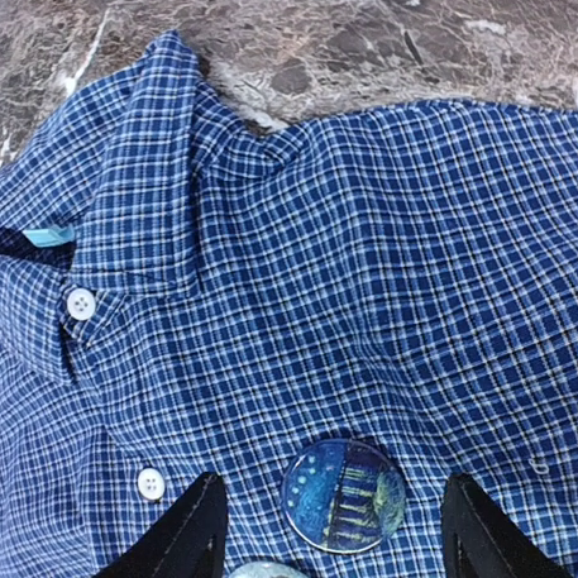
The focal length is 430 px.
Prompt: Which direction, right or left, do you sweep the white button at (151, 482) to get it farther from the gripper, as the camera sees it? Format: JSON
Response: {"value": "left"}

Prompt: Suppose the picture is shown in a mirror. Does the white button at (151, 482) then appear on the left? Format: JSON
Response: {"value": "no"}

